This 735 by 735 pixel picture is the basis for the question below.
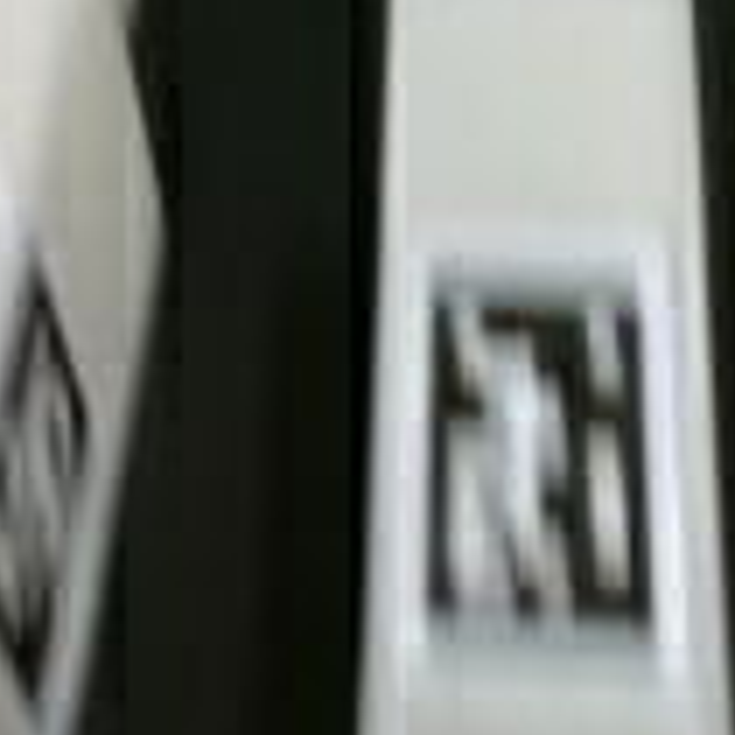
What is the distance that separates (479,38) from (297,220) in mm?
39

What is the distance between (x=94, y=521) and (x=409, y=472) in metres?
0.047

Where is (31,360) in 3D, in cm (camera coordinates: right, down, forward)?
(-3.3, 0.0, 11.1)

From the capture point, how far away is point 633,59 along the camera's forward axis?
108mm

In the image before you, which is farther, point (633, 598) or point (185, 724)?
point (185, 724)

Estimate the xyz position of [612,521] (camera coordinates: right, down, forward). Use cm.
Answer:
(2.1, 0.7, 9.3)

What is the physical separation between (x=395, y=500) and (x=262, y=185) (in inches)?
2.16

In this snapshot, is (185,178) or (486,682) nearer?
(486,682)

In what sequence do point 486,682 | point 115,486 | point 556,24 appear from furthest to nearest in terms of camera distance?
point 115,486 > point 556,24 > point 486,682

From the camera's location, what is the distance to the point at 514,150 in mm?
106

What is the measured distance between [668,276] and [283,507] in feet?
0.163

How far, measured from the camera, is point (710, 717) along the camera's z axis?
8.7 centimetres

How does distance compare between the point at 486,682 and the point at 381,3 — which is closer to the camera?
the point at 486,682

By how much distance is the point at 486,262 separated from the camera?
0.102 meters

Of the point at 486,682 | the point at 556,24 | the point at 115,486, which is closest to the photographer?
the point at 486,682

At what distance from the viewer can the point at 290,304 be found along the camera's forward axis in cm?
13.8

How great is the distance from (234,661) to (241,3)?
0.055 m

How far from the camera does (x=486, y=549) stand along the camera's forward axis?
9.3cm

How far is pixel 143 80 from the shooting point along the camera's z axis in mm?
151

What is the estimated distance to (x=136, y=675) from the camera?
0.409 ft

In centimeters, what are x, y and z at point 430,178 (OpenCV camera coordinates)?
(0.6, -1.0, 10.5)

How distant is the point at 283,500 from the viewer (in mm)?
130
